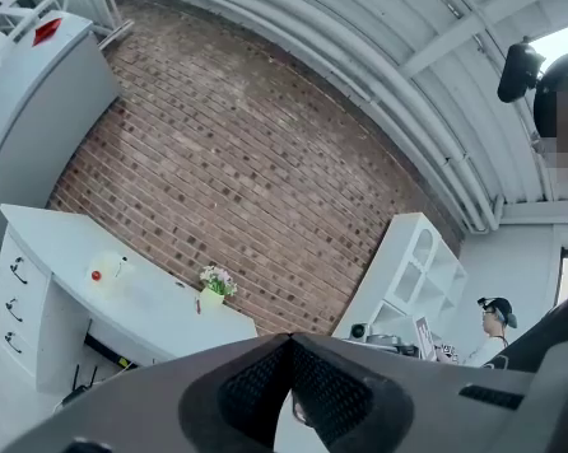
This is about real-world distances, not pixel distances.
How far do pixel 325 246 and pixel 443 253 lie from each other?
990 millimetres

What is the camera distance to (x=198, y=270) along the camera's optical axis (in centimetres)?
102.8

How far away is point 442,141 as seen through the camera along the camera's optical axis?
114.5cm

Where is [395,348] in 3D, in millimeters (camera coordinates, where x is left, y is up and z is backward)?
(-103, -112, -142)

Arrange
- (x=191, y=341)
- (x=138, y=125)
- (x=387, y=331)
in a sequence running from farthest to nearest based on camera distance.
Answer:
(x=138, y=125), (x=191, y=341), (x=387, y=331)

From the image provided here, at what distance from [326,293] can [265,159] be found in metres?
0.961

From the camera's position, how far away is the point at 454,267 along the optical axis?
4.125 ft

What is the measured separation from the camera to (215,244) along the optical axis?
106.2cm

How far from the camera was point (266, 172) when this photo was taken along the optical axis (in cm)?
115.9

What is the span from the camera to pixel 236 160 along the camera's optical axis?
3.649ft

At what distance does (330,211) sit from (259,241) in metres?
0.514

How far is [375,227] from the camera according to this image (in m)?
1.368

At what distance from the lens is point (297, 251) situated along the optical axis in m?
1.193

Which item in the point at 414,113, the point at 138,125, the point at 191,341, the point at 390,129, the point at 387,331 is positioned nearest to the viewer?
the point at 387,331

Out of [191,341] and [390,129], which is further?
[390,129]

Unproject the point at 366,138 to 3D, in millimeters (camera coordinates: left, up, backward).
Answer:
(-645, 716, -1392)

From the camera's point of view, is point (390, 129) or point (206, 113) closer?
point (206, 113)

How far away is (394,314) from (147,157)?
1785mm

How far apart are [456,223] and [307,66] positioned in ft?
7.326

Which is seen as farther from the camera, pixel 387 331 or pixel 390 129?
pixel 390 129

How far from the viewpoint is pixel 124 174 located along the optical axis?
930 mm

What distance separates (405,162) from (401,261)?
100.0cm

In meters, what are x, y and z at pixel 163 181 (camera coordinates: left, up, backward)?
(0.683, 0.262, -0.994)
